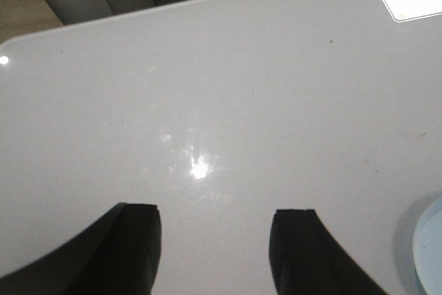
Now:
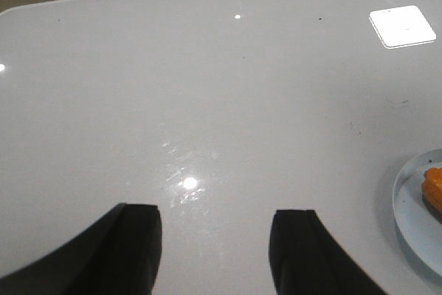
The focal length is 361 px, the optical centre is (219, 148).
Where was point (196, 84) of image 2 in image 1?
[206, 118]
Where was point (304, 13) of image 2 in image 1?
[315, 33]
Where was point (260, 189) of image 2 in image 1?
hidden
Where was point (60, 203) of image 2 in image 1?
hidden
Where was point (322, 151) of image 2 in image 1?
[339, 192]
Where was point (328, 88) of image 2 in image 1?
[343, 119]
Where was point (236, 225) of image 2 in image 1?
[254, 275]
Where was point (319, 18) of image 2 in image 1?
[331, 39]
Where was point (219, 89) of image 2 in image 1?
[230, 124]
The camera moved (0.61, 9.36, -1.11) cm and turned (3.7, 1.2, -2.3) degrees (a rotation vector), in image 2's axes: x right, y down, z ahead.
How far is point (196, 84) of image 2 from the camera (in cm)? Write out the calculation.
In image 1: (206, 118)
Lens distortion: small
With the camera's turn undone = (206, 118) rotated by (-3.7, -1.2, 2.3) degrees = (199, 141)
Parallax in y = 141 − 84 = 57 px
Pixels from centre = 141 − 148 = -7 px
Depth = (focal length × move down − pixels from centre × move ahead) / parallax = (361 × 9.36 − (-7) × (-1.11)) / 57 = (3378.96 − 7.77) / 57 = 3371.19 / 57 = 59.1 cm
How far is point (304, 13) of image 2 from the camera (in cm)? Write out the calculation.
In image 1: (315, 33)
Lens distortion: small
With the camera's turn undone = (315, 33) rotated by (-3.7, -1.2, 2.3) degrees = (309, 62)
Parallax in y = 62 − 13 = 49 px
Pixels from centre = 62 − 148 = -86 px
Depth = (focal length × move down − pixels from centre × move ahead) / parallax = (361 × 9.36 − (-86) × (-1.11)) / 49 = (3378.96 − 95.46) / 49 = 3283.5 / 49 = 67.0 cm
